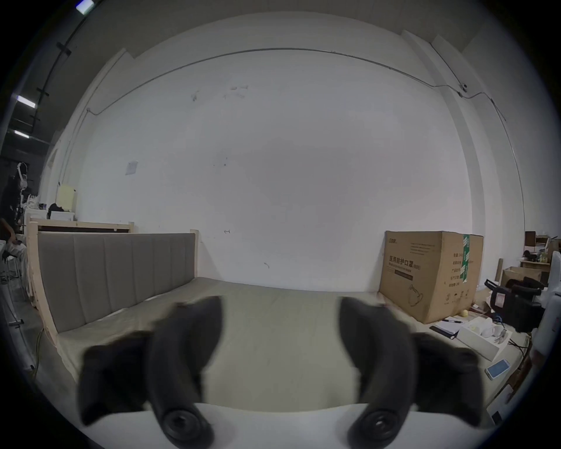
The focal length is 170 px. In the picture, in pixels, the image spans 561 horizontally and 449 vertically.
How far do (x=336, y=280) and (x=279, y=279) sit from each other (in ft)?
1.430

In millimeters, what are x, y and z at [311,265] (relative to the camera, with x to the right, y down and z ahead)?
(224, 300, 1198)

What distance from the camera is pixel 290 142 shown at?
124.4 centimetres

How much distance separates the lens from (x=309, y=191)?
1219mm

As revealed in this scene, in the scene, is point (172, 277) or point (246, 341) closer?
point (246, 341)

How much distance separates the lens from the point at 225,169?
49.96 inches

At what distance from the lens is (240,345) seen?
483mm

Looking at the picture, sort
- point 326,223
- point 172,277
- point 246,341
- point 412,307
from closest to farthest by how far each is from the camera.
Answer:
point 246,341 < point 412,307 < point 172,277 < point 326,223

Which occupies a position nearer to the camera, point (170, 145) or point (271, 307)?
point (271, 307)

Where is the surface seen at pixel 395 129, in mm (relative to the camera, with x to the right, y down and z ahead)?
(1108, -927, 1186)

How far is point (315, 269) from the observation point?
119.4 cm

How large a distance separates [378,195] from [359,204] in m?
0.193

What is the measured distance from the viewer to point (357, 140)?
3.968 feet

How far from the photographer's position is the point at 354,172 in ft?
3.945

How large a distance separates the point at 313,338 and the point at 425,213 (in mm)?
1449

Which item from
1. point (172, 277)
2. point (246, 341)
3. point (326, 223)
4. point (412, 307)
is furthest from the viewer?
point (326, 223)

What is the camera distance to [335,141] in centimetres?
122.1

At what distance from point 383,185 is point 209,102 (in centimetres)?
187.2

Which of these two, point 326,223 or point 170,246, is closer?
point 170,246

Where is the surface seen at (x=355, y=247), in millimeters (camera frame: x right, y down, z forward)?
(573, 171, 1184)

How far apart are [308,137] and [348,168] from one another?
40.9cm

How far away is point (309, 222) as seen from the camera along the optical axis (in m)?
1.211

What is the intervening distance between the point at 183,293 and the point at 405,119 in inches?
96.78
